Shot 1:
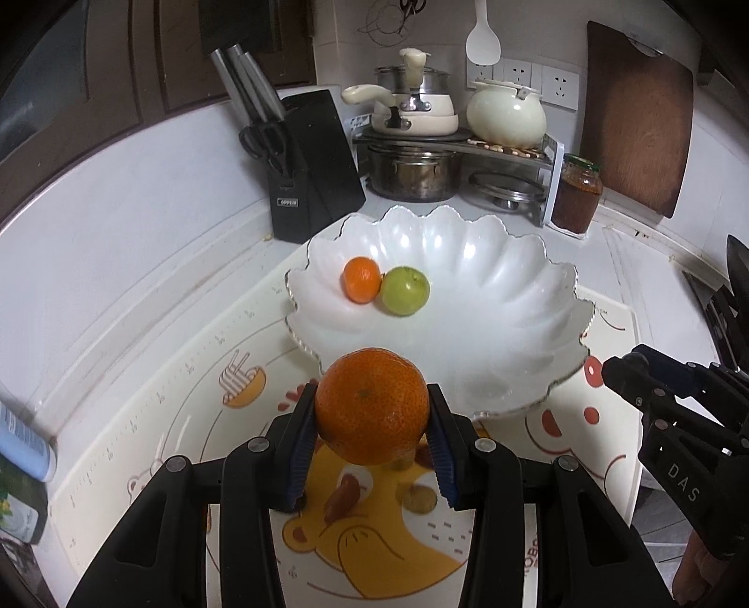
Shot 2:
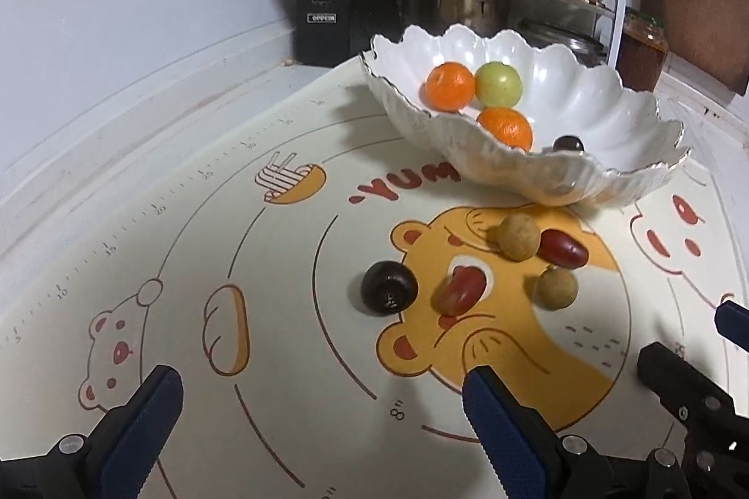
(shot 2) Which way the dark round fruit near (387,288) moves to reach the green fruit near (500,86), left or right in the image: right.
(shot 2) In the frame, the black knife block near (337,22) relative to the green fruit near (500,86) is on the left.
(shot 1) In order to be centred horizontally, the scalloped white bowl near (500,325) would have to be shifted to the left.
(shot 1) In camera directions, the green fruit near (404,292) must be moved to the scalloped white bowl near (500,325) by 10.3 cm to the right, 3.3 cm down and 0.8 cm forward.
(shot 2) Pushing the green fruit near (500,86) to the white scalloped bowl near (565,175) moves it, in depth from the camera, closer
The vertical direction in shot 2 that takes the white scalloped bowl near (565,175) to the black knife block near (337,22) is up.
